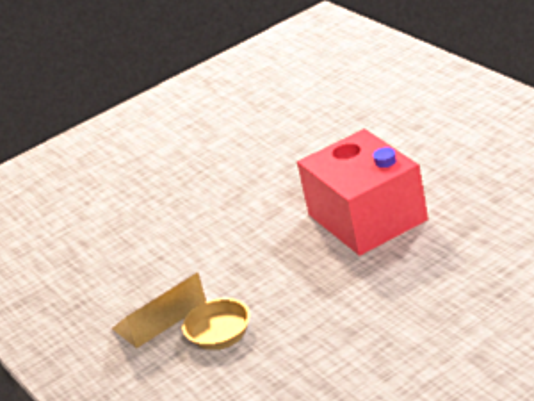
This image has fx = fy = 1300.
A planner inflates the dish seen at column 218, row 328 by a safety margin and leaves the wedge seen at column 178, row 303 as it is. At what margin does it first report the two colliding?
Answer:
1 cm.
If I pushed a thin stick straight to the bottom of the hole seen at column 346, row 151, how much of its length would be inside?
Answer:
1 cm.
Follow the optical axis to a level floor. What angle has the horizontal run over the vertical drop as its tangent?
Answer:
57°.
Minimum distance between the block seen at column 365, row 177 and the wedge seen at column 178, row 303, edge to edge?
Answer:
13 cm.
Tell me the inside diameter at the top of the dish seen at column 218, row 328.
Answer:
5 cm.
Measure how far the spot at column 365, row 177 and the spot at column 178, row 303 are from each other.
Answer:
19 cm.
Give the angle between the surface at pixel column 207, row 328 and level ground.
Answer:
1°.
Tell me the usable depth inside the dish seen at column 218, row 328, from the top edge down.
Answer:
1 cm.
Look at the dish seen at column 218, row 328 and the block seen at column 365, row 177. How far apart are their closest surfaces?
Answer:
11 cm.
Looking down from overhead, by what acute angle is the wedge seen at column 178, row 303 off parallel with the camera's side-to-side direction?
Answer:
38°.
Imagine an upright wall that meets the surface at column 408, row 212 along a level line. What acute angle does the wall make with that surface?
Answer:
0°.
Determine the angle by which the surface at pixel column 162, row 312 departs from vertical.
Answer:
0°.
